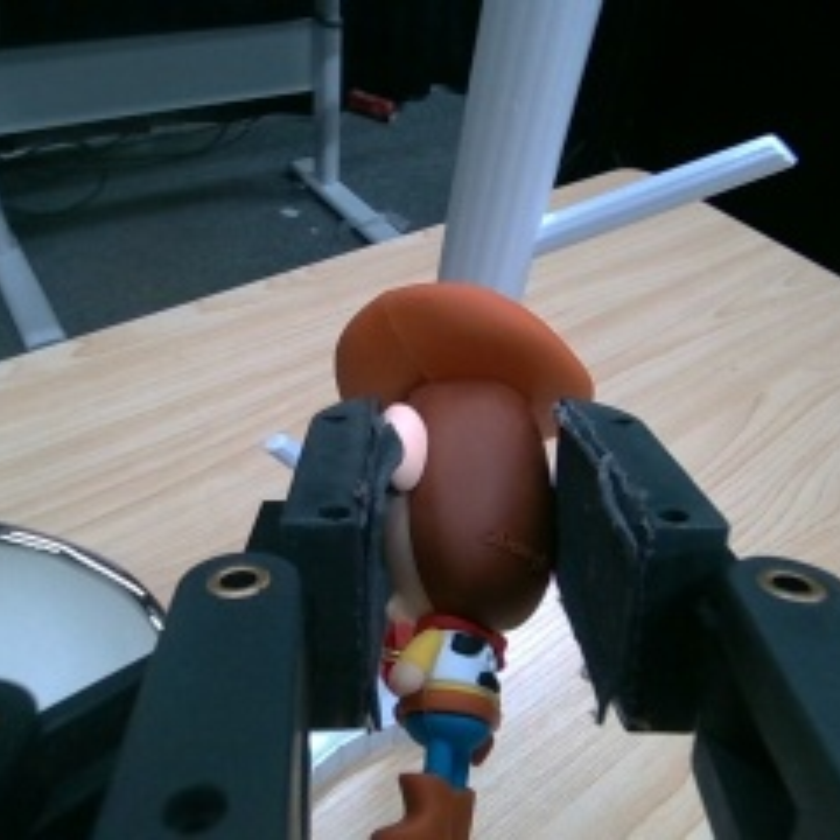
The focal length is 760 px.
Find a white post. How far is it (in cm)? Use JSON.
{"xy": [533, 47], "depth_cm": 13.1}
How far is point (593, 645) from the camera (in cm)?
8.8
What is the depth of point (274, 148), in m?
2.052
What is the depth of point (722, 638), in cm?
6.8
